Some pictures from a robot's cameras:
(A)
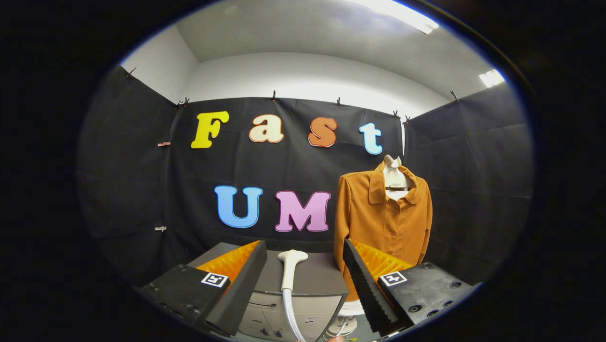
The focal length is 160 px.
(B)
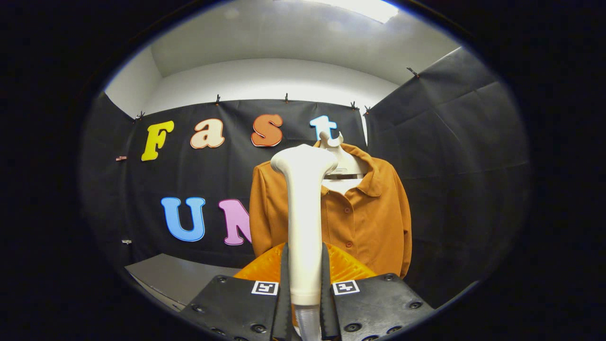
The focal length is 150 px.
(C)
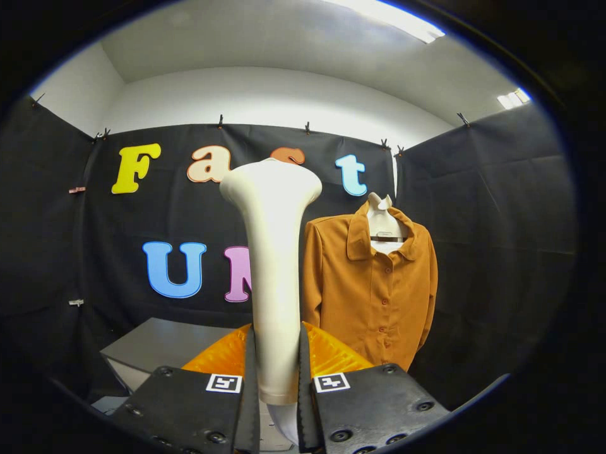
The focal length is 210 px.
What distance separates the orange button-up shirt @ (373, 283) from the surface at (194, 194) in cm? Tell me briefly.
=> Around 87.8 centimetres.
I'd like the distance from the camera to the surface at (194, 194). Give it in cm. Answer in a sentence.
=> I'd estimate 89.0 centimetres.
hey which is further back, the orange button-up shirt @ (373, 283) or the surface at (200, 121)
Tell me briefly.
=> The surface at (200, 121).
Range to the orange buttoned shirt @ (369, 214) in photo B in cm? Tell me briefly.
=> 35.8 centimetres or so.
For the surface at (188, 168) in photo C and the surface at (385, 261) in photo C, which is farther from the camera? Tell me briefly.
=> the surface at (188, 168) in photo C
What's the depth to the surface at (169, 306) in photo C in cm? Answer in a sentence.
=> It's 76.9 centimetres away.
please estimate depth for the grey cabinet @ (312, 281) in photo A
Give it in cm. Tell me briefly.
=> About 38.7 centimetres from the camera.
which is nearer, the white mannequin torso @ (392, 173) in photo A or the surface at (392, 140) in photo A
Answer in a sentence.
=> Pretty sure it's the white mannequin torso @ (392, 173) in photo A.
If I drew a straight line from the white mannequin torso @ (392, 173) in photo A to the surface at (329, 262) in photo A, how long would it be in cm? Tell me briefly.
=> Roughly 46.6 centimetres.
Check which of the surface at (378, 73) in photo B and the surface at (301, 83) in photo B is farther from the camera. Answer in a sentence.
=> The surface at (378, 73) in photo B is further.
